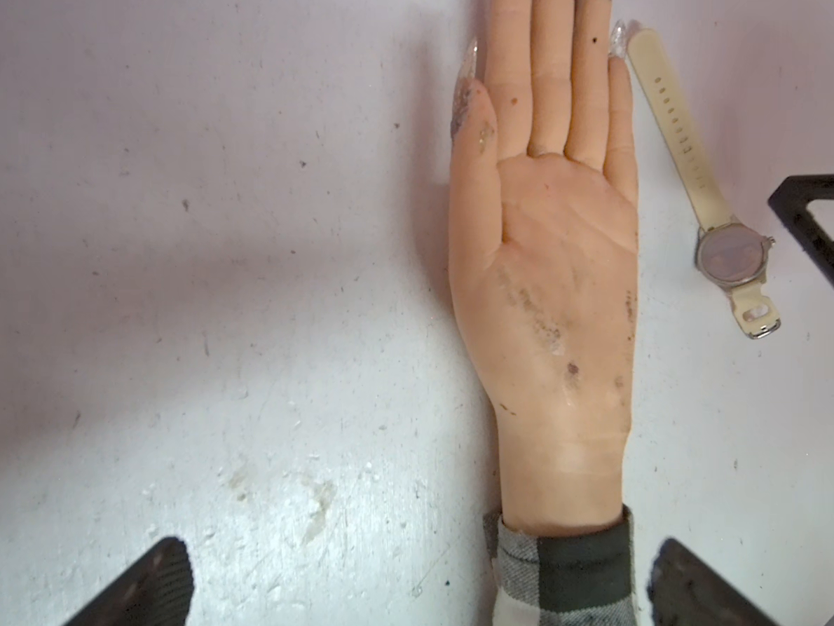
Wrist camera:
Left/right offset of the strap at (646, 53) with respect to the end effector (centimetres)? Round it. 11 centimetres to the right.
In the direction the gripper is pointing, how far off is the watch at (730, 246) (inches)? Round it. 8 inches.
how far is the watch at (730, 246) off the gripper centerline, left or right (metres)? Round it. 0.18 metres to the right.
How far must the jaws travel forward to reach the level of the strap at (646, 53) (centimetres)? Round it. 19 centimetres.
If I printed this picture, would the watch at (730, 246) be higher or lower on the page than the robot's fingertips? Higher.
